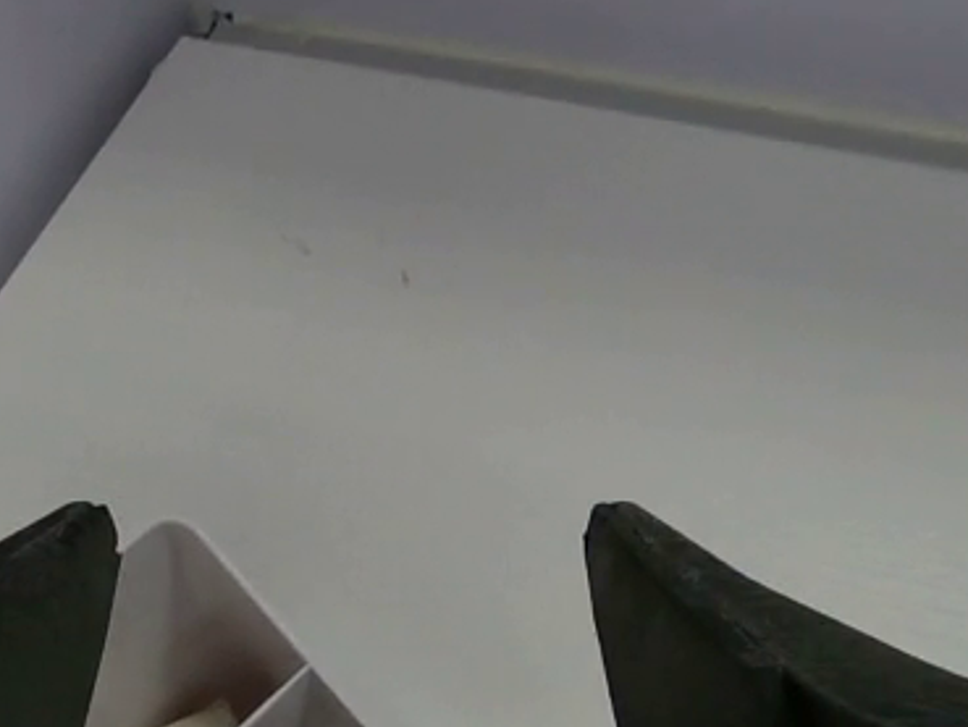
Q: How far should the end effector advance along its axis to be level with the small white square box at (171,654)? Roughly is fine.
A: 5 centimeters
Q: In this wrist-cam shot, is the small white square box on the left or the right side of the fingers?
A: left
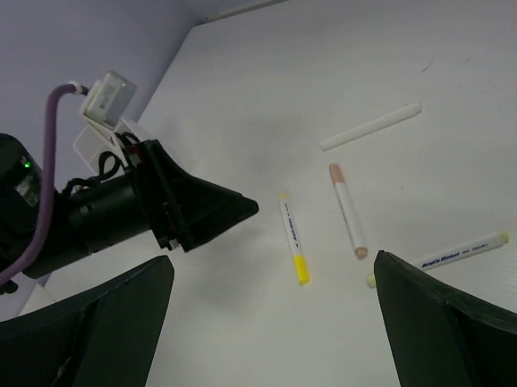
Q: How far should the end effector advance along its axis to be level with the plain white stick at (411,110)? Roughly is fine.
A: 25 centimeters
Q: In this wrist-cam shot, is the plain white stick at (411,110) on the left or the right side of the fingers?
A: right
